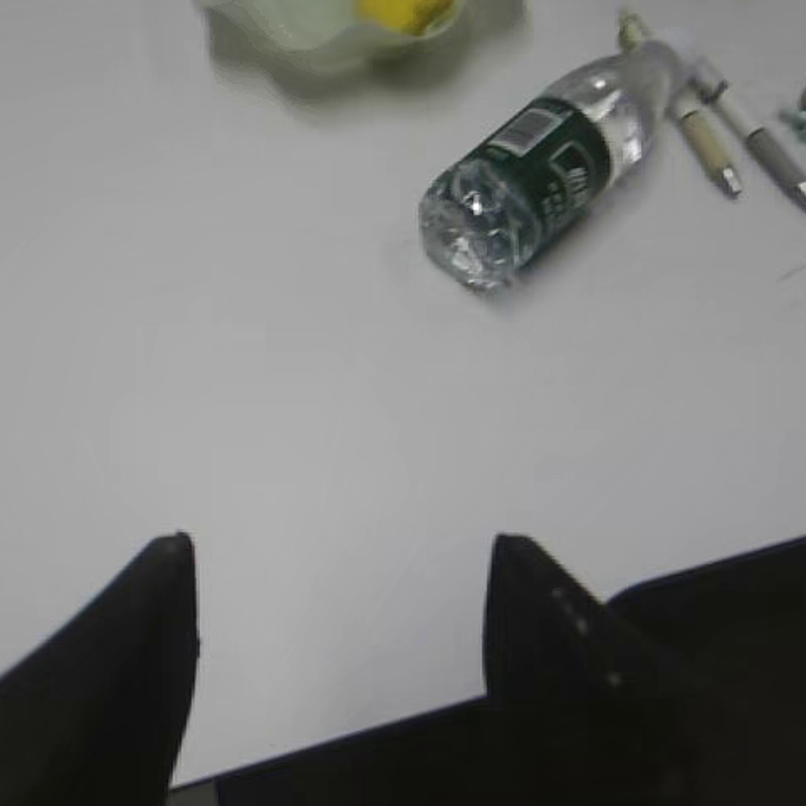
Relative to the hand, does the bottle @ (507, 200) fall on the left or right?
Easy: right.
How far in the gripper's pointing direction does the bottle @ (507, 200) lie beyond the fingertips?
The bottle @ (507, 200) is 27.9 cm ahead.
